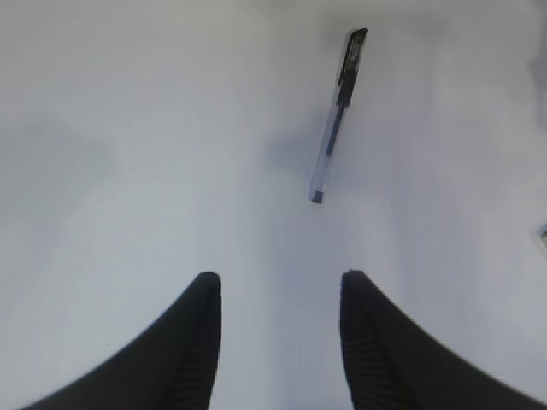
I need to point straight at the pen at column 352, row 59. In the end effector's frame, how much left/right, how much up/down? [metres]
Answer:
right by 0.061 m, then up by 0.050 m
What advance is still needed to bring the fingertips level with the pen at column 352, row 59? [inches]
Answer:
10.2 in
